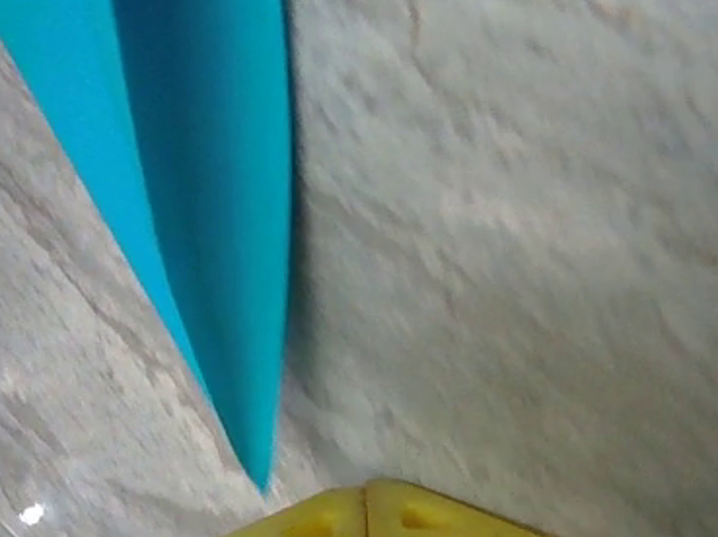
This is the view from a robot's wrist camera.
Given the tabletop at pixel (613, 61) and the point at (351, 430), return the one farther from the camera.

The point at (351, 430) is the more distant one.

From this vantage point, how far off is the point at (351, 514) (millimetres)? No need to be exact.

The camera is 83 mm from the point at (351, 514).

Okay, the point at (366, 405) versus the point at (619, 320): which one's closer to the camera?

The point at (619, 320).

